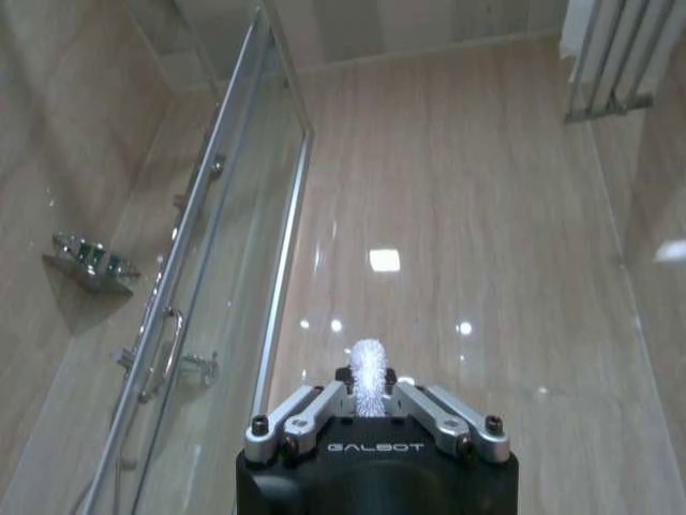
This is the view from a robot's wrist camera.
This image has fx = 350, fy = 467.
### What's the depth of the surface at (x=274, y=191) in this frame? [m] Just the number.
1.27

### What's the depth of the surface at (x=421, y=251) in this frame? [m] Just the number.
1.21

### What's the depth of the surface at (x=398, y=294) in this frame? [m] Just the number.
1.16

